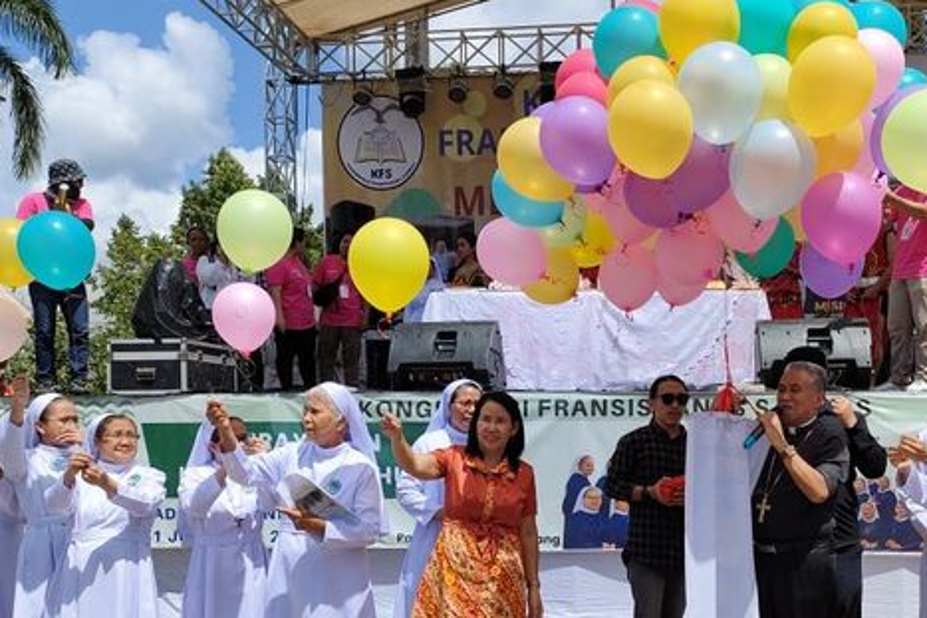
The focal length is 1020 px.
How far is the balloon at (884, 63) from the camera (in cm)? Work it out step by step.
Edges: (864, 28), (877, 108)
True size ≈ 30.0 cm
Size in pixels = sqrt((877 - 864)^2 + (108 - 28)^2) = 81 px
Distance = focal length * true size / size in pixels = 1020 * 30.0 / 81 = 377.8 cm
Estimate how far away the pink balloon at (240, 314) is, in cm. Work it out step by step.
Edges: (243, 281), (244, 356)
True size ≈ 31.5 cm
Size in pixels = sqrt((244 - 243)^2 + (356 - 281)^2) = 75 px
Distance = focal length * true size / size in pixels = 1020 * 31.5 / 75 = 428.4 cm
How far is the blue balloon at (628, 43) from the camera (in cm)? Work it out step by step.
Edges: (591, 49), (659, 24)
True size ≈ 27.9 cm
Size in pixels = sqrt((659 - 591)^2 + (49 - 24)^2) = 72 px
Distance = focal length * true size / size in pixels = 1020 * 27.9 / 72 = 395.2 cm
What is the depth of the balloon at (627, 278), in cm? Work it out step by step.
Edges: (629, 245), (629, 311)
True size ≈ 29.7 cm
Size in pixels = 311 - 245 = 66 px
Distance = focal length * true size / size in pixels = 1020 * 29.7 / 66 = 459.0 cm
